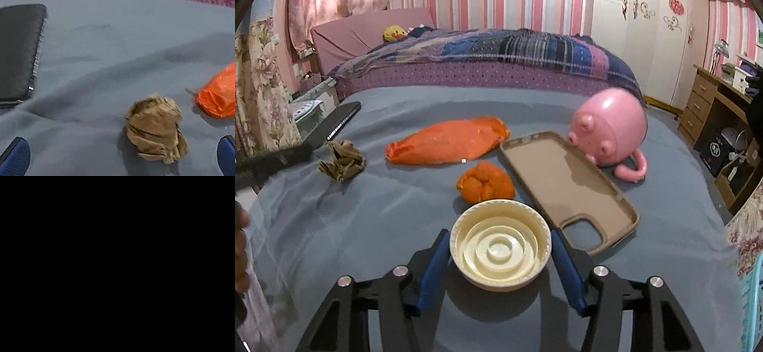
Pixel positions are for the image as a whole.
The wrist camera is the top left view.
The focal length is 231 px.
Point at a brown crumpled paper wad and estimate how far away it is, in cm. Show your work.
Pixel: (155, 130)
Endpoints: (148, 97), (161, 161)
Size in pixels = √((161 - 148)² + (161 - 97)²) = 65 px
True size ≈ 4.7 cm
Depth = focal length × true size / size in pixels = 231 × 4.7 / 65 = 16.7 cm
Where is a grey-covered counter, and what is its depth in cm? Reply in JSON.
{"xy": [84, 46], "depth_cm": 24.4}
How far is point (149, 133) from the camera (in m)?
0.159
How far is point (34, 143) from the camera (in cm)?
16.2
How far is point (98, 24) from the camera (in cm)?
27.5
